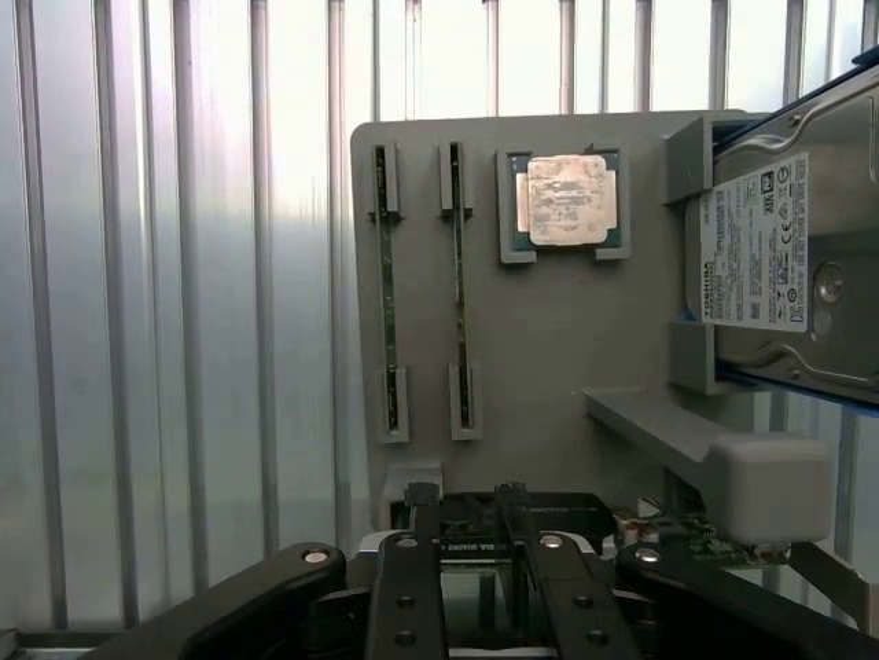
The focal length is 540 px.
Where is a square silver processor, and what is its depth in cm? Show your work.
Location: (569, 200)
Edge pixels: (518, 200), (615, 200)
Apparent size = 615 - 518 = 97 px
True size: about 4.8 cm
Depth = focal length * true size / apparent size = 540 * 4.8 / 97 = 26.7 cm
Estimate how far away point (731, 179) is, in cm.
22.7
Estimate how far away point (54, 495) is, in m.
0.291
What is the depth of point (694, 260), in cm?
26.4
